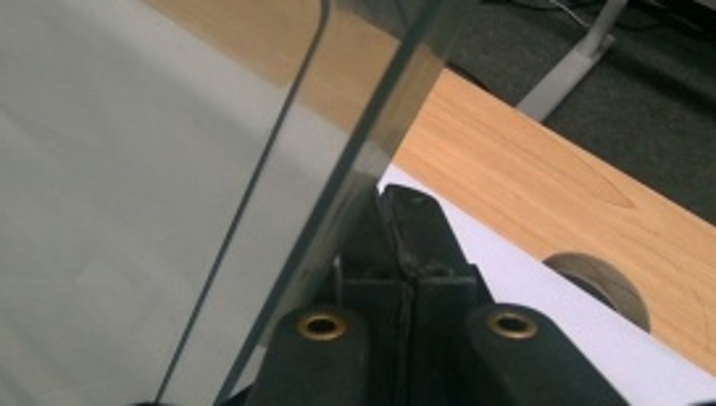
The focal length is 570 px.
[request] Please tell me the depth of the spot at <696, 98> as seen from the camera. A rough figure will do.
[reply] 1.5 meters
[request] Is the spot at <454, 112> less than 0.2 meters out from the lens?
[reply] nope
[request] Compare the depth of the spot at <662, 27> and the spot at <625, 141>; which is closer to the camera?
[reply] the spot at <625, 141>
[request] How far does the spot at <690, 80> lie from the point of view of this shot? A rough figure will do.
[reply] 1.5 meters
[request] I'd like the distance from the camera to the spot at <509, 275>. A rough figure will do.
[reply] 0.2 meters
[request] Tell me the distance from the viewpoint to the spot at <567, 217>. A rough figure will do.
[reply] 0.3 meters
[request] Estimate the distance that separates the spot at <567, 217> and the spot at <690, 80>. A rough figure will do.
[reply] 1.5 meters
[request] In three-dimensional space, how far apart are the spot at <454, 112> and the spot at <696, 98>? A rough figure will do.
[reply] 1.5 meters
